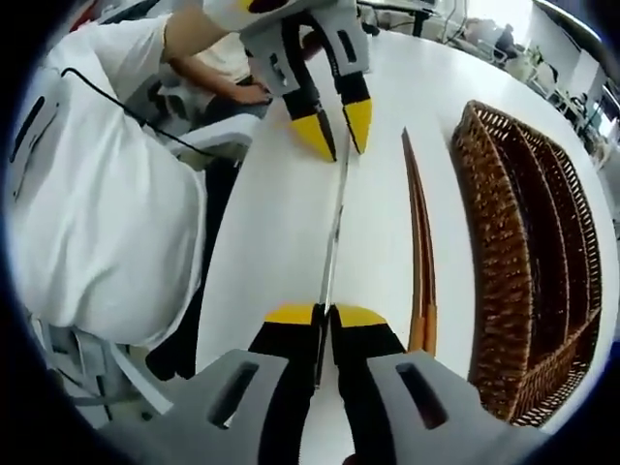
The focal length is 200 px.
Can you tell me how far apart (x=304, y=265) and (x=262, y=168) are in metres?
0.095

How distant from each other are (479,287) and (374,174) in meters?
0.129

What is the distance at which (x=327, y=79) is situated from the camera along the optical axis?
0.241m

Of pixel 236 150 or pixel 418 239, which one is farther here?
pixel 236 150

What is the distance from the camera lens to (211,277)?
5.23 inches

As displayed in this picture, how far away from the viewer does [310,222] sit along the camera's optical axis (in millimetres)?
150

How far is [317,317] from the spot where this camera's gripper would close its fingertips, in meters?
0.040

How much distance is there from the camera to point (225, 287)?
5.12 inches

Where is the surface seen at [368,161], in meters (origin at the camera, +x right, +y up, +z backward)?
(0.040, 0.049, -0.173)

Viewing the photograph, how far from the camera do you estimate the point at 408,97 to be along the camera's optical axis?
22.1cm

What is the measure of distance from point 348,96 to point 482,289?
0.183m

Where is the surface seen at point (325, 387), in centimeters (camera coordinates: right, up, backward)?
(0.2, -10.9, -9.8)

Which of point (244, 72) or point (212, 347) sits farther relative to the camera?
point (244, 72)

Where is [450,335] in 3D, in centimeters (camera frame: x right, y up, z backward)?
(9.2, -8.6, -10.8)

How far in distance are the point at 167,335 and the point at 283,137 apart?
32.4 cm

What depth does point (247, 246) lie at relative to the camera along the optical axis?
0.143 metres

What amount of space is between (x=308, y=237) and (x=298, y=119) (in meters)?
0.089

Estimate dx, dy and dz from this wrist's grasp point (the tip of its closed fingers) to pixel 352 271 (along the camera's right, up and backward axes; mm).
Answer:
(9, 19, -6)

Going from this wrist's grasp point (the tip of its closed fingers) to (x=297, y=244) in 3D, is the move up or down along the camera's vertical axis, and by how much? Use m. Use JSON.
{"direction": "up", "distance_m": 0.036}

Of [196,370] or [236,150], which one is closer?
[196,370]

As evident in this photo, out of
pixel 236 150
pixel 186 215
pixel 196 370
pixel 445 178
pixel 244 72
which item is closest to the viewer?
pixel 196 370

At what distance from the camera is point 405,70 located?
26.4cm

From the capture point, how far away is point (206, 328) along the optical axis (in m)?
0.116

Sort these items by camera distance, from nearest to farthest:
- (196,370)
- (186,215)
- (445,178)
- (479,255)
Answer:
1. (196,370)
2. (479,255)
3. (445,178)
4. (186,215)

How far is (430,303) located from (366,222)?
0.250 ft

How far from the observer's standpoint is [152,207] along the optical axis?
0.178m

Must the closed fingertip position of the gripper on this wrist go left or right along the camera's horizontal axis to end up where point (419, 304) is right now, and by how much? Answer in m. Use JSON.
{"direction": "right", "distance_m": 0.055}
